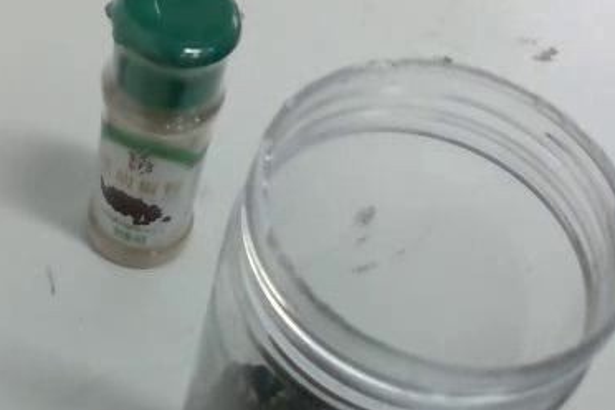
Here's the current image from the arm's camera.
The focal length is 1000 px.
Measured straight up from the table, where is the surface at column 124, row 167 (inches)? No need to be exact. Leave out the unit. 2
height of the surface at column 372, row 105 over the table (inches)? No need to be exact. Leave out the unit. 7
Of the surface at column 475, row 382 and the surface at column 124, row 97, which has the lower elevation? surface at column 124, row 97
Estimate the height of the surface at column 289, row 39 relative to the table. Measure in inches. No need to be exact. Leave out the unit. 0
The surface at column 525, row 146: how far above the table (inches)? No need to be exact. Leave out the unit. 7
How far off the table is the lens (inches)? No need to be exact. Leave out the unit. 12
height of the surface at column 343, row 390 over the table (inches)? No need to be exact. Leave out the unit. 7
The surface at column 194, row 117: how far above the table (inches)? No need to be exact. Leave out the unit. 3
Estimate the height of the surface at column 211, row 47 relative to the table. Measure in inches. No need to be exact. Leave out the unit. 4
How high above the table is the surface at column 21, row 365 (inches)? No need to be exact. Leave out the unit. 0
